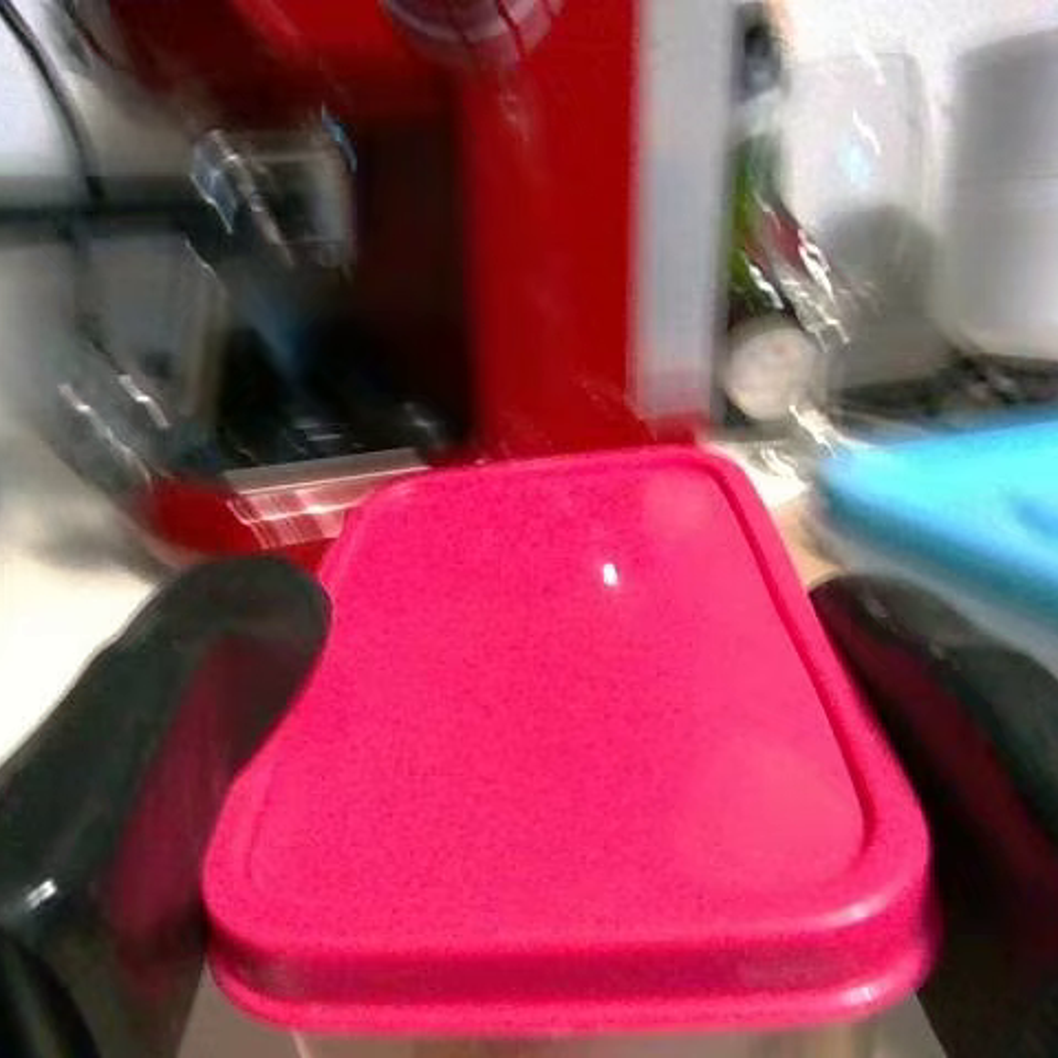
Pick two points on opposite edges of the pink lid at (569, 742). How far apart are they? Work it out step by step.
Real span ≈ 5.8 cm
Edges: (256, 754), (879, 732)
Span in the image = √((879 − 256)² + (754 − 732)²) = 623 px
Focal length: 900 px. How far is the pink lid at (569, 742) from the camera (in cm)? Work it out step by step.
Distance from the camera = focal length × real span / span in the image = 900 × 5.8 / 623 = 8.4 cm
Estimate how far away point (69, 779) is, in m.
0.064
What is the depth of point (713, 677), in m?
0.091
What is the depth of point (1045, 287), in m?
0.467
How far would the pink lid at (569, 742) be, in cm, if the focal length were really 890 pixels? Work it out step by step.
Distance from the camera = focal length × real span / span in the image = 890 × 5.8 / 623 = 8.3 cm
